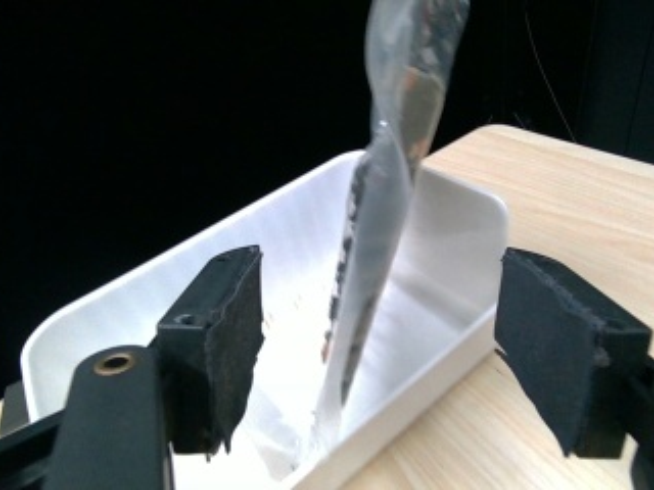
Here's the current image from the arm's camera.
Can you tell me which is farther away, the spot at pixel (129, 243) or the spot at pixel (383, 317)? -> The spot at pixel (129, 243) is deeper.
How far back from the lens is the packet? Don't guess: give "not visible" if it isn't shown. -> Maybe 12.6cm.
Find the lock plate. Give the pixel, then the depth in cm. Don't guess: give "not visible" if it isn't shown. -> not visible
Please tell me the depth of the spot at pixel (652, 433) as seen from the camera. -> Roughly 6.2cm from the viewpoint.
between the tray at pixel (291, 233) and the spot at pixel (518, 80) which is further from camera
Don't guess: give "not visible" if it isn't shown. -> It would be the spot at pixel (518, 80).
